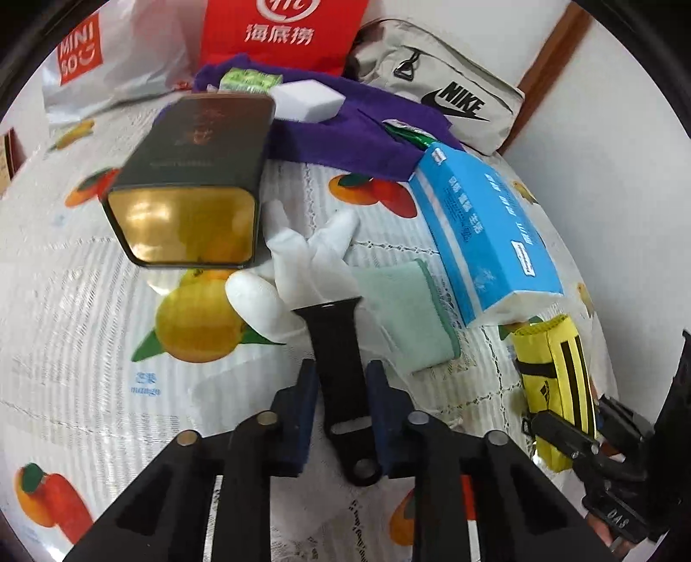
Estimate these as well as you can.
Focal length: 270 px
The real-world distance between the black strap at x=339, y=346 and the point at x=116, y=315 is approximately 4.9 inches.
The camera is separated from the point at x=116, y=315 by 4.3 inches.
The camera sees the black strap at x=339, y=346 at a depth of 4.5 inches.
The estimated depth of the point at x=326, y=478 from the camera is 4.2 inches.
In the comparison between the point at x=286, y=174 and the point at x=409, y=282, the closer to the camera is the point at x=409, y=282.
